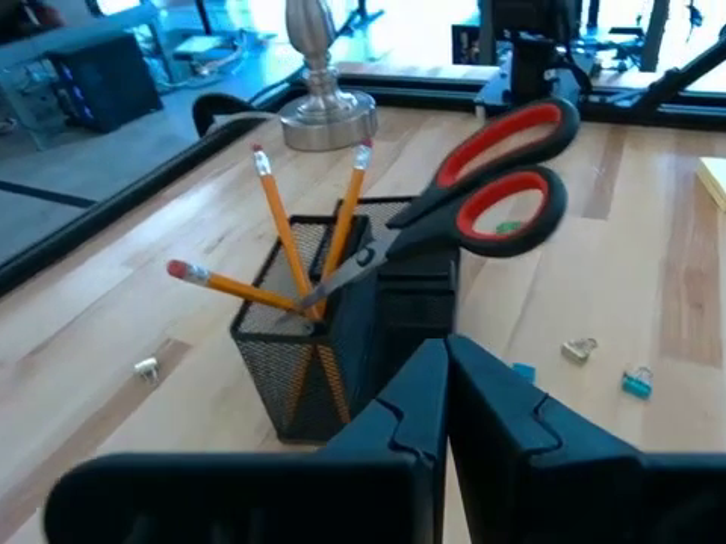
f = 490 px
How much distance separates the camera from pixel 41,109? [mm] It's 3189 millimetres away.
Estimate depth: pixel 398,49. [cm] About 336 centimetres from the camera.
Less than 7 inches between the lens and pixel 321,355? No.
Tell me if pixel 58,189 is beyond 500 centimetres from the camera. No.
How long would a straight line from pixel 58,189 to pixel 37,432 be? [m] Roughly 2.63 metres.
